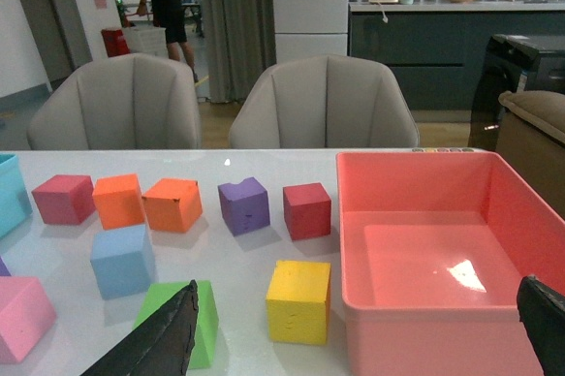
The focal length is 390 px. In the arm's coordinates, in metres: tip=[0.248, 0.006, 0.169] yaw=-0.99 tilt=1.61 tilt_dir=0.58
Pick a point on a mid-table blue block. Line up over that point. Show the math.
Mid-table blue block: pixel (123, 260)
Where the gripper would land: below the picture
Gap right in the picture ~ -0.231 m
Gap up in the picture ~ 0.286 m
Picture right, in the arm's axes = (cos(yaw), sin(yaw)) = (cos(-0.99), sin(-0.99)) = (0.549, -0.836)
Picture up, in the arm's axes = (-sin(yaw), cos(yaw)) = (0.836, 0.549)
Move = gap right * picture right + gap up * picture up = -0.231 * (0.549, -0.836) + 0.286 * (0.836, 0.549) = (0.112, 0.350) m
New position = tip + move = (0.248, 0.006) + (0.112, 0.350) = (0.360, 0.356) m
Distance to move = sqrt(0.112**2 + 0.350**2) = 0.367 m
Already lined up (within 0.02 m)? 0.367 >= 0.02, so no
